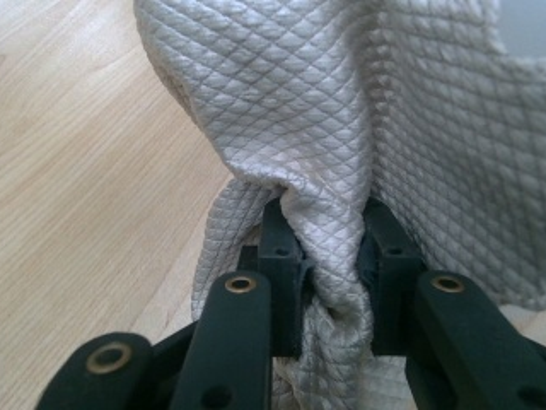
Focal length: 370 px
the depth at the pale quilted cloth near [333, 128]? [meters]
approx. 0.080 m

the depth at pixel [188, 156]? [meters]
approx. 0.174 m

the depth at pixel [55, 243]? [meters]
approx. 0.155 m

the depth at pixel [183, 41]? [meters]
approx. 0.069 m

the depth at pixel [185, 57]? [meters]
approx. 0.070 m

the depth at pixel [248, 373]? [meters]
approx. 0.051 m

